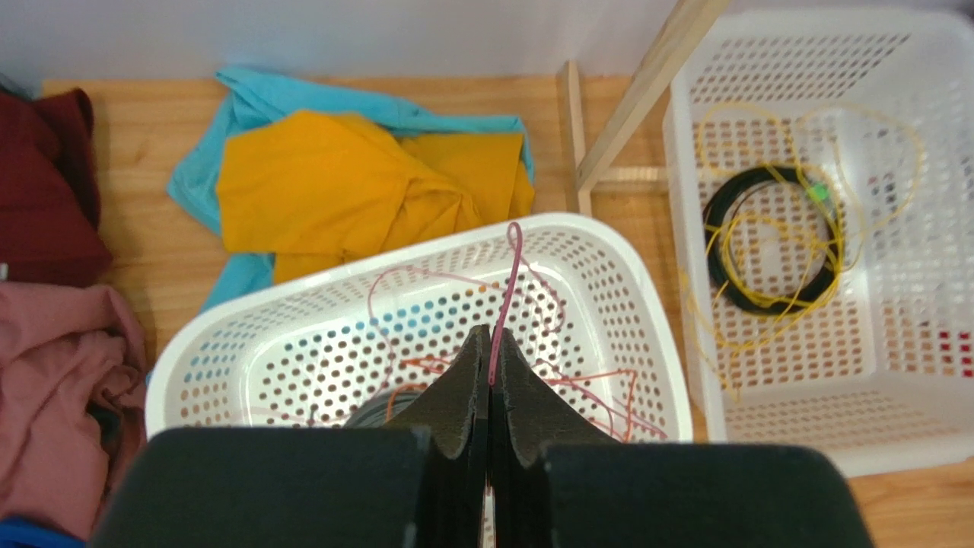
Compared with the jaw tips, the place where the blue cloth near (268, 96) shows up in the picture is higher.
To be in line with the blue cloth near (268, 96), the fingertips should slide 215 mm left.
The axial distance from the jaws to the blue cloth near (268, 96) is 346 mm.
